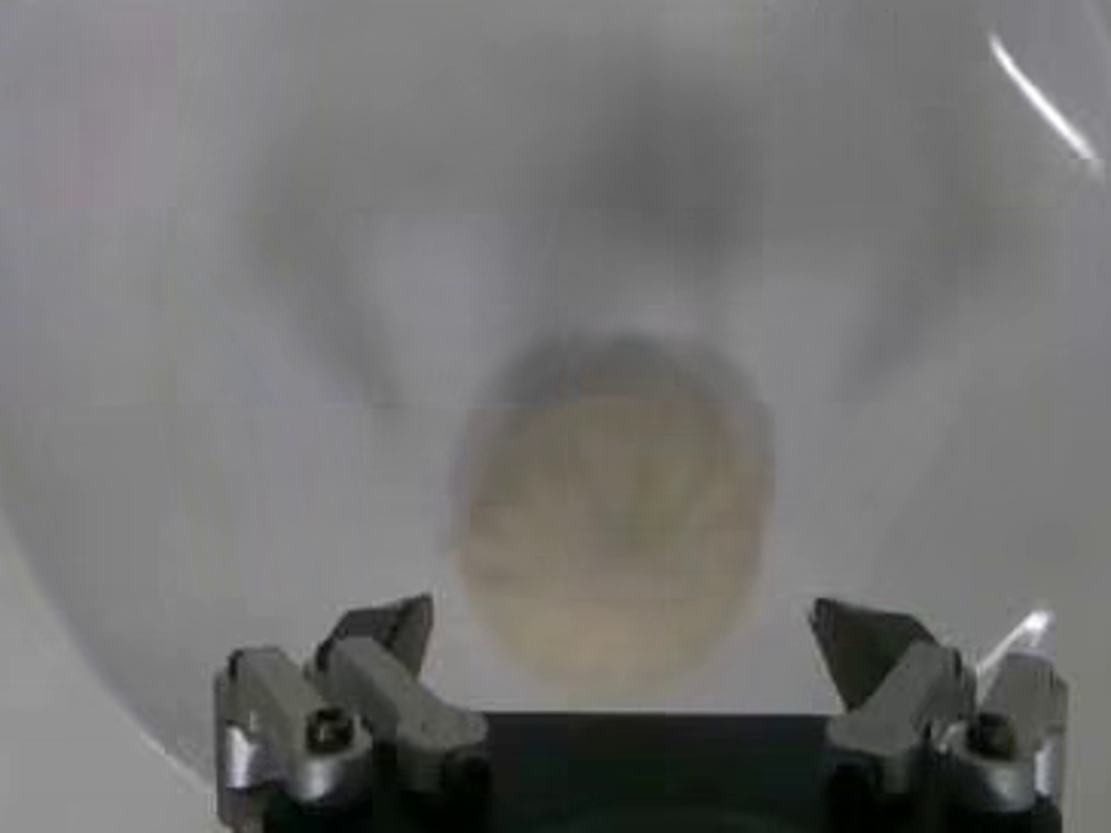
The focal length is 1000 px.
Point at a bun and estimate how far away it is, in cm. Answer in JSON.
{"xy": [615, 504], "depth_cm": 28.3}
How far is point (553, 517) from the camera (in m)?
0.280
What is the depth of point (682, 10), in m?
0.271
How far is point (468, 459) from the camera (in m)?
0.275
